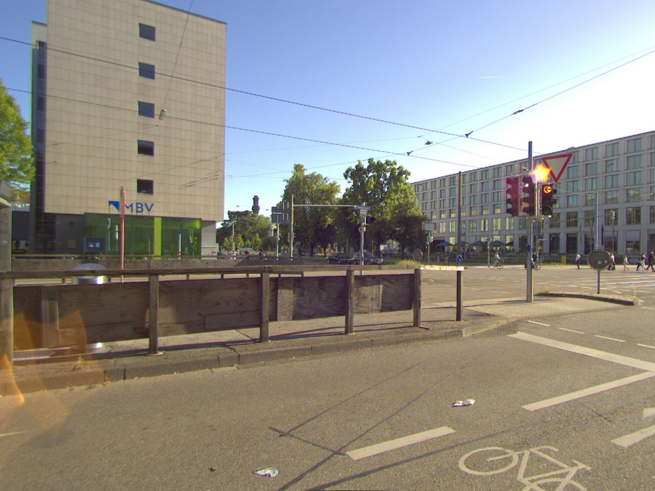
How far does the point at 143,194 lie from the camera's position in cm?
3655

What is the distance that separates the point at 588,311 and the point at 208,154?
36.0m

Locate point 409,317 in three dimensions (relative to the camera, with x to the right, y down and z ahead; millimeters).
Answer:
(1566, 1324, 7621)

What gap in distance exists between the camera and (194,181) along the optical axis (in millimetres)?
38533

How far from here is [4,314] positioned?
4.40 meters

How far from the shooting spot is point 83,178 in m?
34.6

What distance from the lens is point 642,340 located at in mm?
6522

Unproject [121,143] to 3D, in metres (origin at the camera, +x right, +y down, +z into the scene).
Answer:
(-17.68, -8.44, 35.76)

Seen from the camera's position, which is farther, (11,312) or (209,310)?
(209,310)

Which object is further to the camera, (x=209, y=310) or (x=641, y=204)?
(x=641, y=204)

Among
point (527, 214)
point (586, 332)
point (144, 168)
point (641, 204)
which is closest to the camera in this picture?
point (586, 332)

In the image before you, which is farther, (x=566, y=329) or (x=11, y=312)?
(x=566, y=329)

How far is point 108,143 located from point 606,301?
122 feet

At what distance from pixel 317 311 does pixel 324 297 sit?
0.24 meters

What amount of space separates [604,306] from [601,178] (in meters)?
82.7

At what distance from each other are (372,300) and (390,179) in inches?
2444

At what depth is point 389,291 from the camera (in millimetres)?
6972

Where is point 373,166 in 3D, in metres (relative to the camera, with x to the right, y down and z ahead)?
(7.43, -12.21, 64.51)

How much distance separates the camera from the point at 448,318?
7861mm

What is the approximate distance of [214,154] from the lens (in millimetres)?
39388

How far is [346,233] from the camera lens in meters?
72.5

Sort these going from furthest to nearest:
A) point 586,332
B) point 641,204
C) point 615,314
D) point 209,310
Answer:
1. point 641,204
2. point 615,314
3. point 586,332
4. point 209,310

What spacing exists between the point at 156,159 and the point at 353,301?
1388 inches
